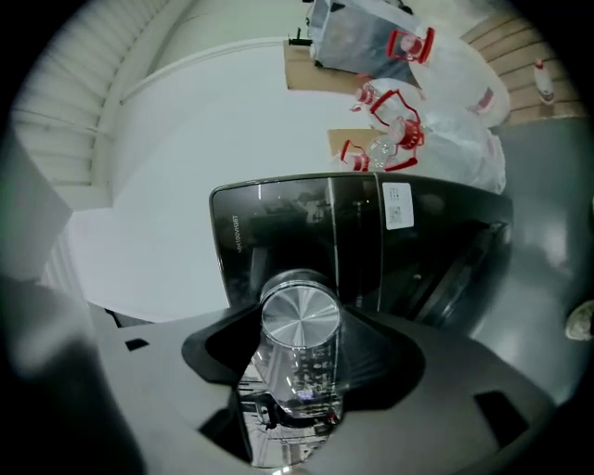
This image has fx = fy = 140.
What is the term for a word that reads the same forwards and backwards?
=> A palindrome
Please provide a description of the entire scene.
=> A fisheye camera looks down on a glossy black appliance bearing a white label, with a round silver metal part near the gripper. Behind the appliance, clear plastic bottles with red caps and handles stand beside white plastic bags. The surroundings include a white surface, a grey floor and a white slatted structure on the left.
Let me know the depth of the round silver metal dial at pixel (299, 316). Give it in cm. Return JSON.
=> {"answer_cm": 8.8}
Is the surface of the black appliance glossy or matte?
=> Glossy
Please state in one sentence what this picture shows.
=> The picture is a wide-angle view of a glossy black appliance with a round silver metal part in front of it and clear bottles with red handles behind it.
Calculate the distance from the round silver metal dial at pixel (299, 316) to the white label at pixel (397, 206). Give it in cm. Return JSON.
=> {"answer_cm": 11.8}
